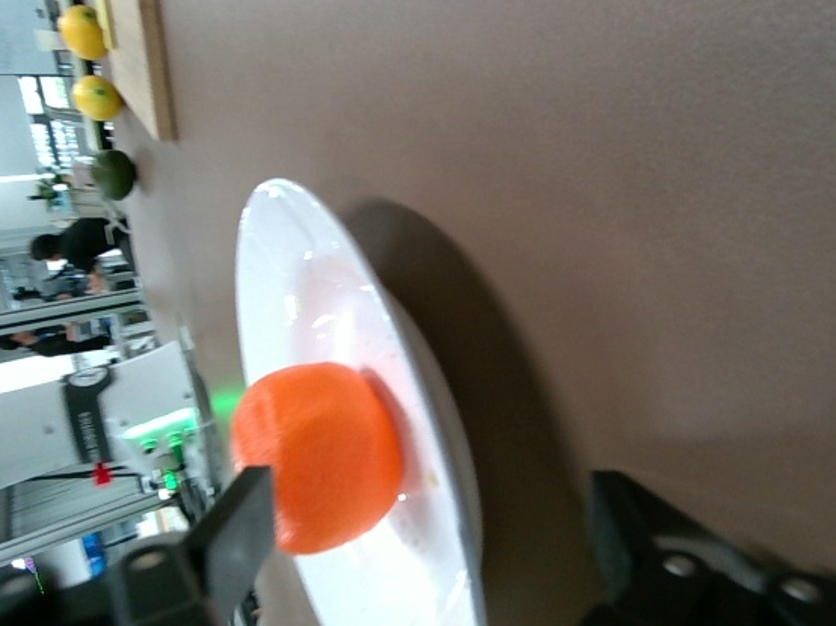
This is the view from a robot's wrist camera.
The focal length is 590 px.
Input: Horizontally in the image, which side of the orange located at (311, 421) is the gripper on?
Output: Right
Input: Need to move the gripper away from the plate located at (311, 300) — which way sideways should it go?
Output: Right
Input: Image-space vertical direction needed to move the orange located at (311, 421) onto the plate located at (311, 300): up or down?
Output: Up
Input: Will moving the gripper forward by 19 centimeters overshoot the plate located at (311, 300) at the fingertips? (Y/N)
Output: Y
